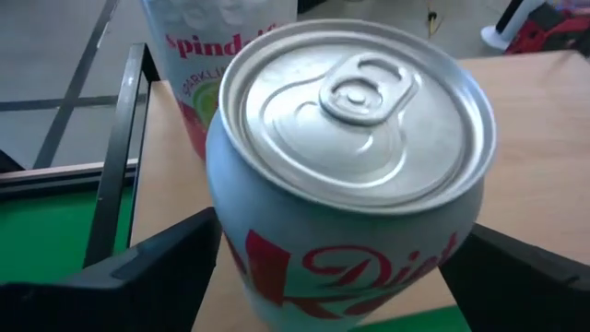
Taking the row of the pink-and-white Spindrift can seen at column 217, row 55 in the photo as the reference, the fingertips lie below it.
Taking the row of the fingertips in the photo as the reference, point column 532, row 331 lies below it.
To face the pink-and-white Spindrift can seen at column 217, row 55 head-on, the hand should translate 41 mm left and 57 mm up.
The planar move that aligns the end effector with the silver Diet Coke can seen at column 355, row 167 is 1 mm right and 36 mm up.
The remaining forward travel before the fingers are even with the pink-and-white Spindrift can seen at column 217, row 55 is 27 mm.
